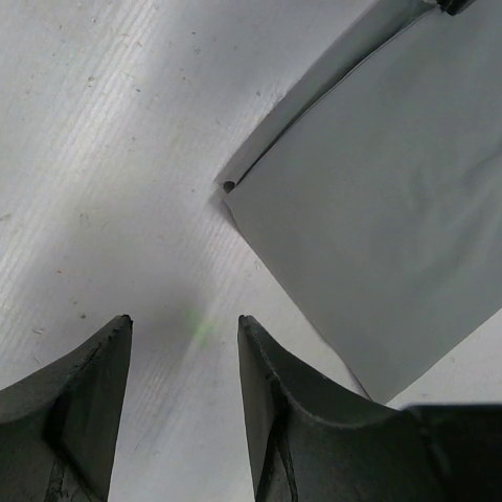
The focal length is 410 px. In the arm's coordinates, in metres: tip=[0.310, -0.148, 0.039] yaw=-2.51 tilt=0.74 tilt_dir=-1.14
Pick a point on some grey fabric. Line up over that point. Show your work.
Grey fabric: pixel (388, 209)
Spot straight below the gripper: (176, 302)
Gap right in the picture: about 0.102 m
Gap up in the picture: about 0.042 m
Picture right, in the arm's axes = (cos(yaw), sin(yaw)) = (cos(-2.51), sin(-2.51)) = (-0.807, -0.590)
Picture up, in the arm's axes = (-sin(yaw), cos(yaw)) = (0.590, -0.807)
Move = gap right * picture right + gap up * picture up = 0.102 * (-0.807, -0.590) + 0.042 * (0.590, -0.807) = (-0.058, -0.094) m
Goal = tip + move = (0.310, -0.148) + (-0.058, -0.094) = (0.252, -0.242) m
Length of the move = sqrt((-0.058)^2 + (-0.094)^2) = 0.110 m
Already lined up (within 0.02 m)? 0.110 >= 0.02, so no
